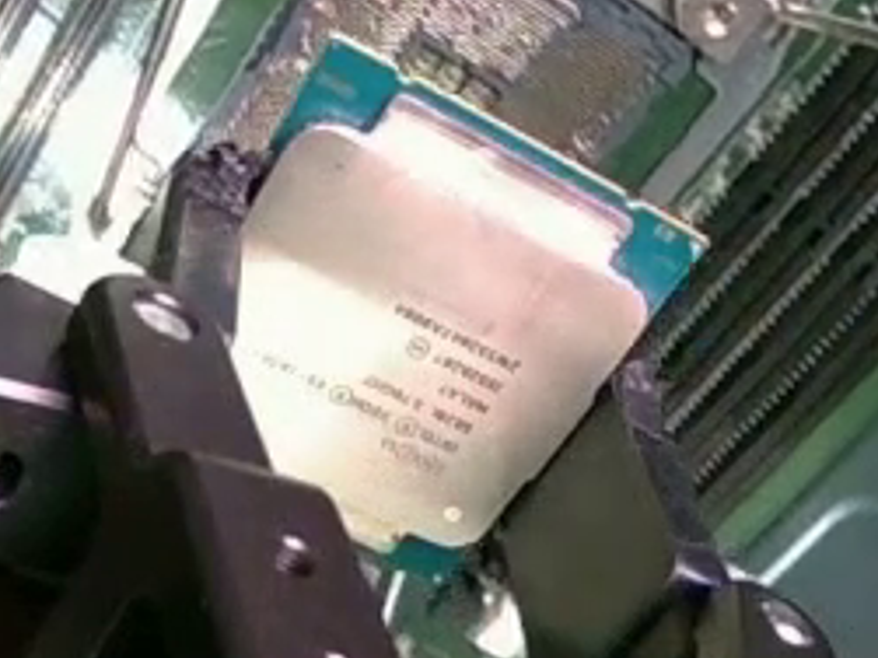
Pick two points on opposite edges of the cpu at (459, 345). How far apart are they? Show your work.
Real size ≈ 4.3 cm
Opposite edges: (243, 219), (578, 415)
Size in the image = sqrt((578 - 243)^2 + (415 - 219)^2) = 388 px
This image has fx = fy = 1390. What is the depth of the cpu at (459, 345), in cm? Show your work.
Distance = focal length * real size / size in the image = 1390 * 4.3 / 388 = 15.4 cm
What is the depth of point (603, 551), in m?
0.139
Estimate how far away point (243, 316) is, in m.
0.144
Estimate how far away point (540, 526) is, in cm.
15.2
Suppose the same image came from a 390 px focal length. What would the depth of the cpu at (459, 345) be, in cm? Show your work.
Distance = focal length * real size / size in the image = 390 * 4.3 / 388 = 4.3 cm
